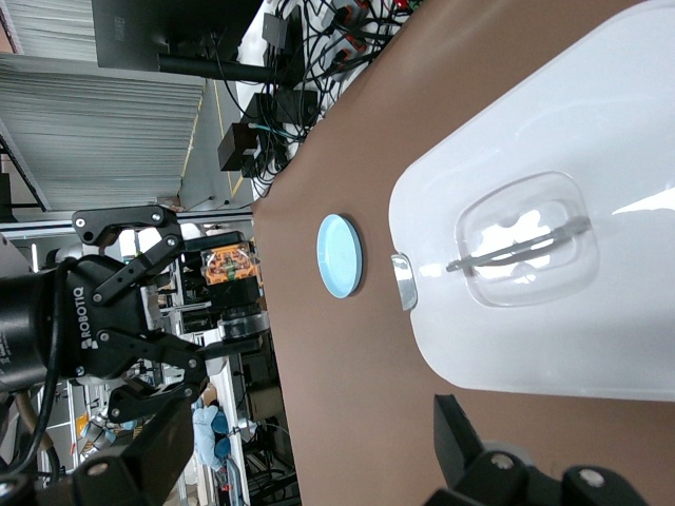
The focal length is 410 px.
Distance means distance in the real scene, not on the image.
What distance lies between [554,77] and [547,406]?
0.38 m

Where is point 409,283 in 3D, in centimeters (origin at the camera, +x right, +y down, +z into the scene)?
(7.8, 3.2, 45.8)

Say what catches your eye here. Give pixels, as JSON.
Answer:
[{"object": "orange switch", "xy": [229, 265]}]

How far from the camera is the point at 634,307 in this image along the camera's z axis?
257 mm

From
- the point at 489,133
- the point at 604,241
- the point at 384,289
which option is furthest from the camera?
the point at 384,289

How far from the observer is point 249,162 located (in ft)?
4.29

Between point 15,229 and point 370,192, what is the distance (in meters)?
1.11

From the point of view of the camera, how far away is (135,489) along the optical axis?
0.303 ft

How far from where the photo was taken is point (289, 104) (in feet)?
3.45

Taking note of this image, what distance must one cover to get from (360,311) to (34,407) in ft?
2.17

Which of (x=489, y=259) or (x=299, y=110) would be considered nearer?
(x=489, y=259)

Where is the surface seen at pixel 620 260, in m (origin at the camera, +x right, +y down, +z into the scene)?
(0.182, 0.004, 0.262)

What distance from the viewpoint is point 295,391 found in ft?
4.22

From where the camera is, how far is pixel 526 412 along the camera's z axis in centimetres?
51.7

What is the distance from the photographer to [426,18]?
607mm

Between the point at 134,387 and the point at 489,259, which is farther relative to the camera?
the point at 489,259

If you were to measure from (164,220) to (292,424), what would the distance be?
1217 mm

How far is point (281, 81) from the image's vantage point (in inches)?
42.36
